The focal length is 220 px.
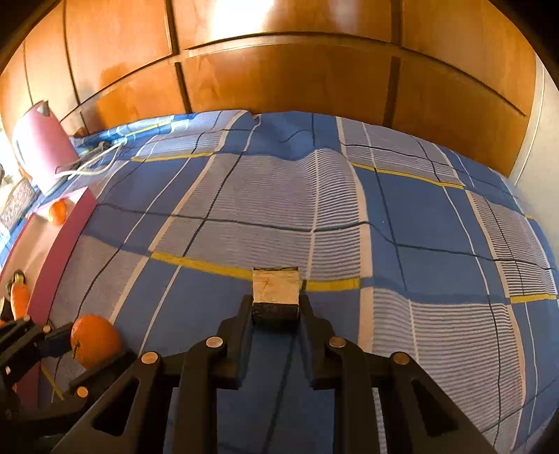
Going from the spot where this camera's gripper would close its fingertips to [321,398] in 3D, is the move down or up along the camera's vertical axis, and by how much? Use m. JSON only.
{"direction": "down", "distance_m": 0.046}

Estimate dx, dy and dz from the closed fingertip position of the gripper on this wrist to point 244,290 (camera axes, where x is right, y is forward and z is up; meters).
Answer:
(-0.021, 0.011, 0.005)

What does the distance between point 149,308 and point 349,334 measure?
0.444 feet

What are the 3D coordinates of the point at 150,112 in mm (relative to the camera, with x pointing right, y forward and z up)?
(-285, 363, 298)

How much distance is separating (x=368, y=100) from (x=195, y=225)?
1.153 feet

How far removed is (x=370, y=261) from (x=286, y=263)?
5.8cm

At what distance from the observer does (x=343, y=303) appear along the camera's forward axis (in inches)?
4.94

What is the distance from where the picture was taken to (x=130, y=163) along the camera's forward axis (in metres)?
0.279

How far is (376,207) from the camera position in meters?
0.180

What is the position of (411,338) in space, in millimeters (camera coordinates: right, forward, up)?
(87, 106, -60)

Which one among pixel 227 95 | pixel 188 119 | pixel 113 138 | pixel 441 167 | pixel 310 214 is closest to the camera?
pixel 310 214

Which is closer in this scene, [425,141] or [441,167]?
[441,167]

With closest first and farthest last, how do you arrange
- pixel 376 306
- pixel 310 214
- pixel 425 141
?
pixel 376 306
pixel 310 214
pixel 425 141

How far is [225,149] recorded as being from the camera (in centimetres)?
25.7

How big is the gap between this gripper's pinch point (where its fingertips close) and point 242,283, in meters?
0.028

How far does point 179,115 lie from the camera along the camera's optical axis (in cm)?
36.4

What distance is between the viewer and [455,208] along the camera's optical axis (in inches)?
6.99

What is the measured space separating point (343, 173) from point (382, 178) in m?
0.057

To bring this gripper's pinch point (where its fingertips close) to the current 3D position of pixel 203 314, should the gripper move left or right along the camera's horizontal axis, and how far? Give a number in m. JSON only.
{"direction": "left", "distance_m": 0.047}

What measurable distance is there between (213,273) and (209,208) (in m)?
0.073

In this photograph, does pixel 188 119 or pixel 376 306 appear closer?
pixel 376 306

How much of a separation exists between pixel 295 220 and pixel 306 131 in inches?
5.89

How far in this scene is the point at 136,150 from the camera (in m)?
0.309

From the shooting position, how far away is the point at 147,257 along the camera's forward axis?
0.529 feet

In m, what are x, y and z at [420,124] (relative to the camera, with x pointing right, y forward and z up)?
(0.276, 0.289, 0.223)

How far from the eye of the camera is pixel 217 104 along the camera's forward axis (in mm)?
348

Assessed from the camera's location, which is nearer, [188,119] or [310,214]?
[310,214]
